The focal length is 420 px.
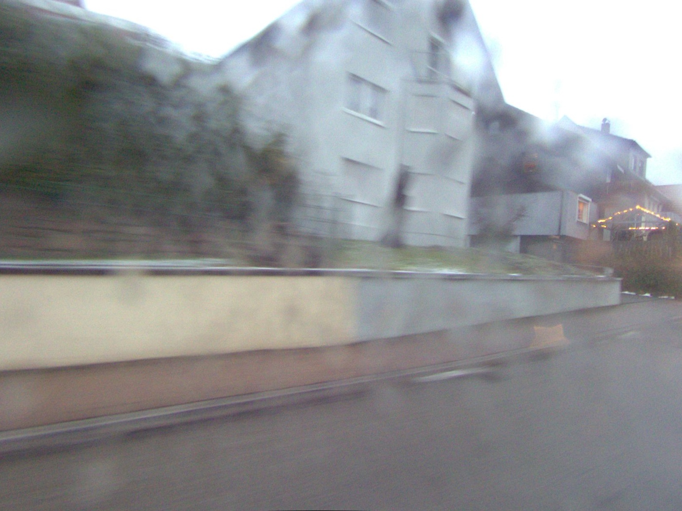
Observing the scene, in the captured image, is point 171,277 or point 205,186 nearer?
point 171,277

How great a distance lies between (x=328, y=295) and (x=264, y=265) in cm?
106

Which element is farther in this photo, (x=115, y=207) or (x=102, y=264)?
(x=115, y=207)

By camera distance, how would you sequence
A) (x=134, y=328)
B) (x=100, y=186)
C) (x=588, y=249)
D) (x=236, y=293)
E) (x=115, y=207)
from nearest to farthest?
(x=134, y=328)
(x=236, y=293)
(x=100, y=186)
(x=115, y=207)
(x=588, y=249)

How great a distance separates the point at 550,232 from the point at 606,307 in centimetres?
1116

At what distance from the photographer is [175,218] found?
7.44 meters

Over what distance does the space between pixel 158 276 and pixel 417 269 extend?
16.1 ft

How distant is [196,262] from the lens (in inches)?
247

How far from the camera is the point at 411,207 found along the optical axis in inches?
582

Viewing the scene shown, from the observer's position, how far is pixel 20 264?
4998mm

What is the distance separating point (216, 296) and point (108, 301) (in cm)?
133

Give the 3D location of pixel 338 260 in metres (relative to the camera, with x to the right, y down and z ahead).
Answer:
(-0.06, 0.08, 6.90)

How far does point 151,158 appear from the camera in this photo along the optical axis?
694cm

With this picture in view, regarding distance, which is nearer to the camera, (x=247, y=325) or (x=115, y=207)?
(x=247, y=325)

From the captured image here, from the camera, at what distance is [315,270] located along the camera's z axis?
658 centimetres

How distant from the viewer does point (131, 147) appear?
674cm

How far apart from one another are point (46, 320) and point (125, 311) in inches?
33.3

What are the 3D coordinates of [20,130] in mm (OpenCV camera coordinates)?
(-4849, -1812, 6120)

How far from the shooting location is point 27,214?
21.1 ft

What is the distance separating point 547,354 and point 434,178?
27.8 ft

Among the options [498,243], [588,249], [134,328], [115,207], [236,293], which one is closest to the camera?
[134,328]

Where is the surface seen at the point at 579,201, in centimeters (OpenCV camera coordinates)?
(1377, -302, 2504)

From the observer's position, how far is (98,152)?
21.6 ft
